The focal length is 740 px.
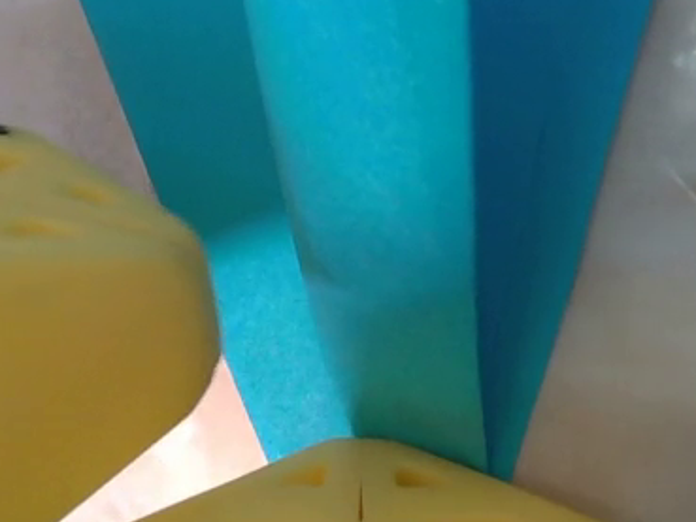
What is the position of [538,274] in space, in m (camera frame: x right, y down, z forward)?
(0.018, 0.001, 0.069)

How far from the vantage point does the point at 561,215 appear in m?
0.066

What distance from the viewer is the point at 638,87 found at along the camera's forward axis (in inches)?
2.40

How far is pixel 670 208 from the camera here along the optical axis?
0.062m

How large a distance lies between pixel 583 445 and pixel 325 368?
0.105 ft

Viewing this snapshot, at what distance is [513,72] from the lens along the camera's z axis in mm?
60

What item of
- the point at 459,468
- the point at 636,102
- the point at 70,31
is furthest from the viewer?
the point at 70,31

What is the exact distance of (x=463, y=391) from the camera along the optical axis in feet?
0.256

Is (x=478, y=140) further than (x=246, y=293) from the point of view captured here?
No

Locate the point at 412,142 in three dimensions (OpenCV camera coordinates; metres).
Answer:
(0.006, -0.011, 0.066)

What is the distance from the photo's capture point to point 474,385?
7.7 cm

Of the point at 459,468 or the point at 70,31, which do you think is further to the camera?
the point at 70,31

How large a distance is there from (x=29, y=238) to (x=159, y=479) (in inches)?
3.13

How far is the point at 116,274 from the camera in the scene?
0.064m

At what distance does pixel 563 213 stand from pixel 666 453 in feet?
0.079

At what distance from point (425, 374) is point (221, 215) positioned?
0.118 ft

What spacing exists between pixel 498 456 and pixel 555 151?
3.5cm

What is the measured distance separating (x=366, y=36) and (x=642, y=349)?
0.037m

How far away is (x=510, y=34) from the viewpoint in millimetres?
59

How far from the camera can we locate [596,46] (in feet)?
0.194

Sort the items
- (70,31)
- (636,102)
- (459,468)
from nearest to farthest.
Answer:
1. (636,102)
2. (459,468)
3. (70,31)

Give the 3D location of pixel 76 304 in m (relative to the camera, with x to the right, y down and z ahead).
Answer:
(-0.022, 0.003, 0.061)

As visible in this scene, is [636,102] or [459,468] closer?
[636,102]
